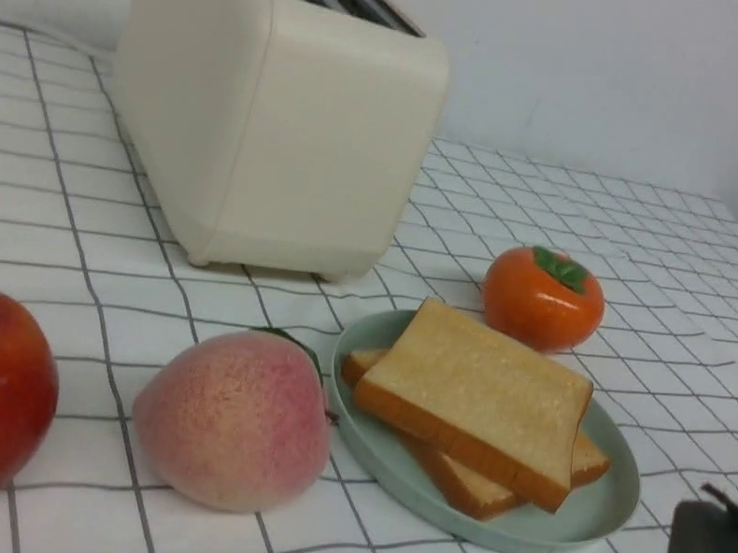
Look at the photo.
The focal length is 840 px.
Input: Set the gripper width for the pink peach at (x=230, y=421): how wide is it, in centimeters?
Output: About 7.3 centimeters
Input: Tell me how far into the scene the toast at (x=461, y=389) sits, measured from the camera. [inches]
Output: About 17.4 inches
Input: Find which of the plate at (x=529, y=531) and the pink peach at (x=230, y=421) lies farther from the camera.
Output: The plate
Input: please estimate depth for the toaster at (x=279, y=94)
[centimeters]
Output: About 42.7 centimeters
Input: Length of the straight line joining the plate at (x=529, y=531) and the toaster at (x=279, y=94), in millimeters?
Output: About 253 millimeters
